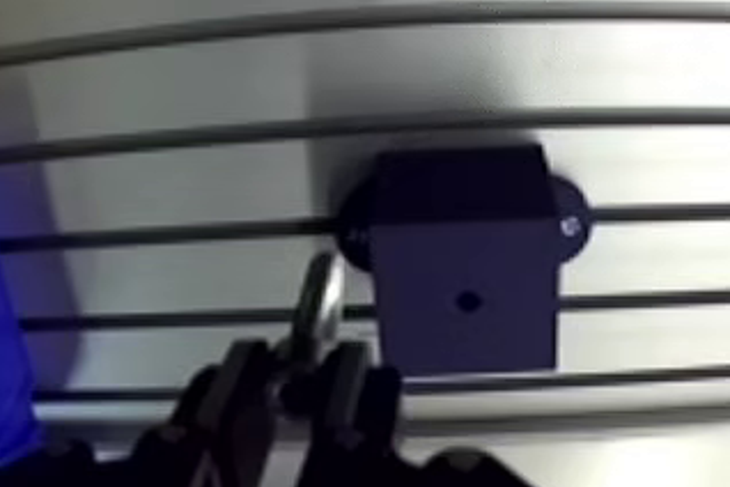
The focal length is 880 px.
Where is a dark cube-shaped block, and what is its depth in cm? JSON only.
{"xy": [464, 214], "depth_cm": 34.0}
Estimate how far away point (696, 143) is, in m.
0.395
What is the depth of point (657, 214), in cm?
42.0
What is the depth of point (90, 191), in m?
0.398
